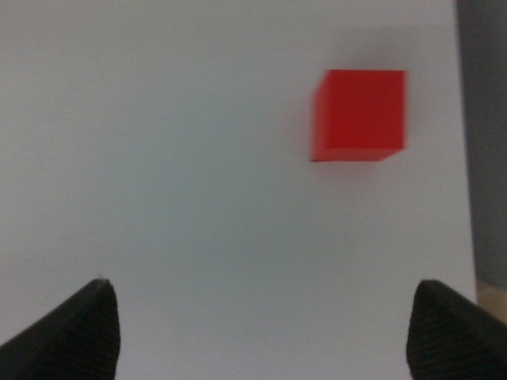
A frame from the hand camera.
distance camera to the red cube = 0.293 metres
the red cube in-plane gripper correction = 0.066 metres right; 0.006 metres up
